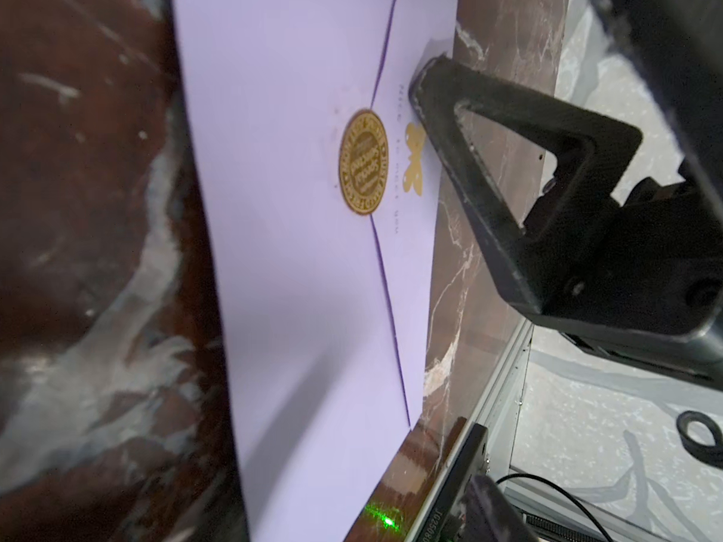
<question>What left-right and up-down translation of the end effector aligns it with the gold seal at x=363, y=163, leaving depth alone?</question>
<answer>right: 0.0cm and up: 6.3cm</answer>
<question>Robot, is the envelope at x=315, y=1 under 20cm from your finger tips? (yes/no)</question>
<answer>yes</answer>
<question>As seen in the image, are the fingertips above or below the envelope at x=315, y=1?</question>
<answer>below</answer>
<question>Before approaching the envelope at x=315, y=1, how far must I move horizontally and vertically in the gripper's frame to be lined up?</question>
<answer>left: 1.0cm and up: 9.7cm</answer>
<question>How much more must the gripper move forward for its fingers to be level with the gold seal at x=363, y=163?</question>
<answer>4.9cm</answer>
